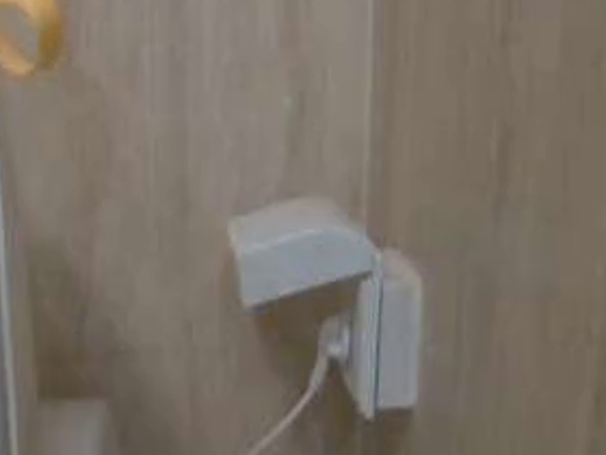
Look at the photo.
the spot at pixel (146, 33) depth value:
24.1in.
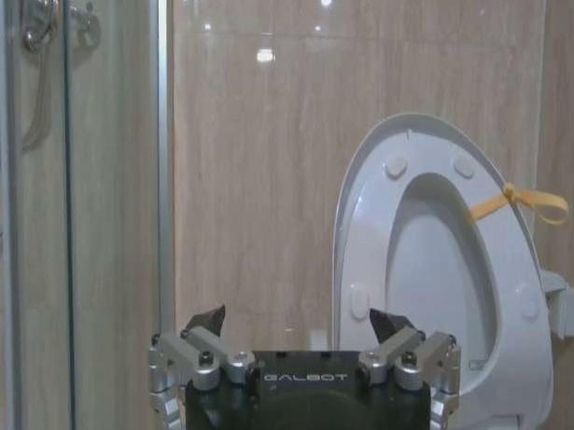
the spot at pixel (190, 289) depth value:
33.3in.
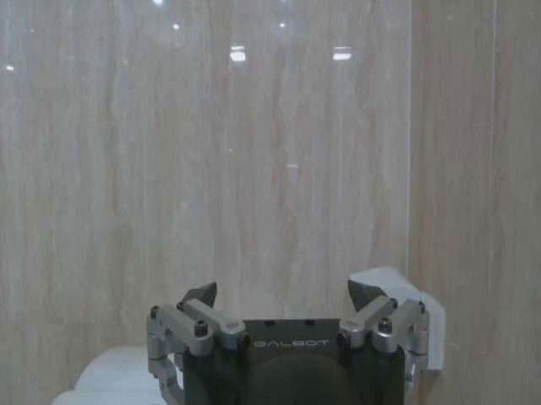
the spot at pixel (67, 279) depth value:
25.3in.
